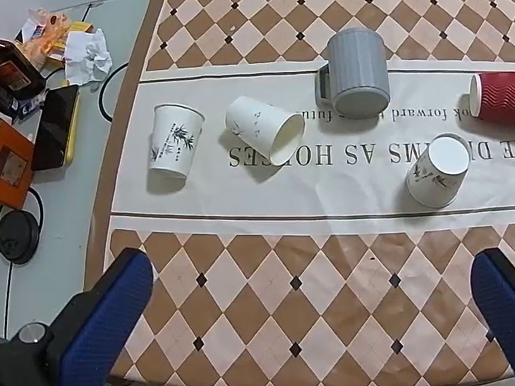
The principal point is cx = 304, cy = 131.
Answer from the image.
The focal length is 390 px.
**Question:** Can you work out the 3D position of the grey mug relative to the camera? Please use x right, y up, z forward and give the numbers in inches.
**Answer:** (2.2, 2.7, 19.1)

